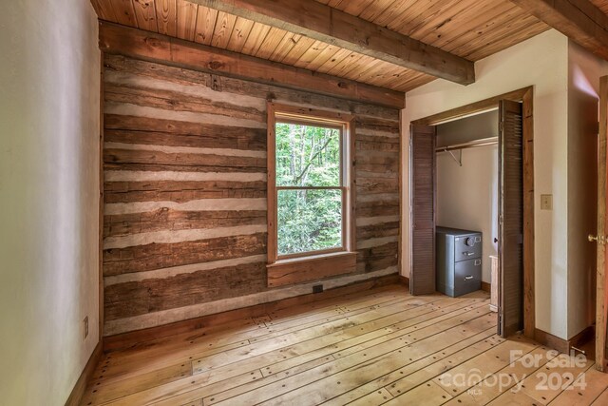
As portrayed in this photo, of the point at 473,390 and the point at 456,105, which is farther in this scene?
the point at 456,105

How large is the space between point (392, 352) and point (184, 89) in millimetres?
3053

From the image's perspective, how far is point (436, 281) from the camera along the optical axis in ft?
11.6

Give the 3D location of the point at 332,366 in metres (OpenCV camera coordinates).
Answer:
(0.23, 1.28, 2.00)

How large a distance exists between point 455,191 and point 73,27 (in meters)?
4.45

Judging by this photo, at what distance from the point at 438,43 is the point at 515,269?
2320mm

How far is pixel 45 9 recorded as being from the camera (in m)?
1.28

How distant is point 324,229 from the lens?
333 centimetres

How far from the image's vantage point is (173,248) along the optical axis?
8.04 ft

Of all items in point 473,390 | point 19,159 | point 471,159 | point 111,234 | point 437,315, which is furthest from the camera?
point 471,159

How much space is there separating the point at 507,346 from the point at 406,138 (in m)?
2.66

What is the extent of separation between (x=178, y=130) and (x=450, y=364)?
3098 mm

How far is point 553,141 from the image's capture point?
225 cm

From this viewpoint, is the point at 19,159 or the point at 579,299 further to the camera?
the point at 579,299

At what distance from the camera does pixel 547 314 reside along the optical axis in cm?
229

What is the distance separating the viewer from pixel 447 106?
3.13 metres

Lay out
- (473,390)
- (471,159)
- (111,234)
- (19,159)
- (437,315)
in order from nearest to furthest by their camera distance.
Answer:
(19,159) < (473,390) < (111,234) < (437,315) < (471,159)

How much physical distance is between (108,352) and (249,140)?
2317mm

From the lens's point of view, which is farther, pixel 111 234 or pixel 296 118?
pixel 296 118

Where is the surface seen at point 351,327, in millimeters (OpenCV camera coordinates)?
(477, 1262, 2592)

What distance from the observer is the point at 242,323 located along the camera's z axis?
2.68 m

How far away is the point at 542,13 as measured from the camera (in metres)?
1.76

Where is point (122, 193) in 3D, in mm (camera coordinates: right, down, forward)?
(-1602, -84, 2250)
